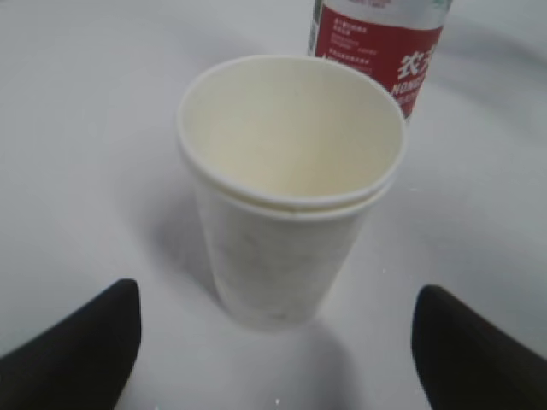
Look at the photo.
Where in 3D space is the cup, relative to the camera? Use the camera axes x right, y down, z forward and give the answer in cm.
(0.8, -1.9, 16.4)
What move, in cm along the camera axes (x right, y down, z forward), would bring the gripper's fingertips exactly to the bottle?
(4.5, -9.5, 5.5)
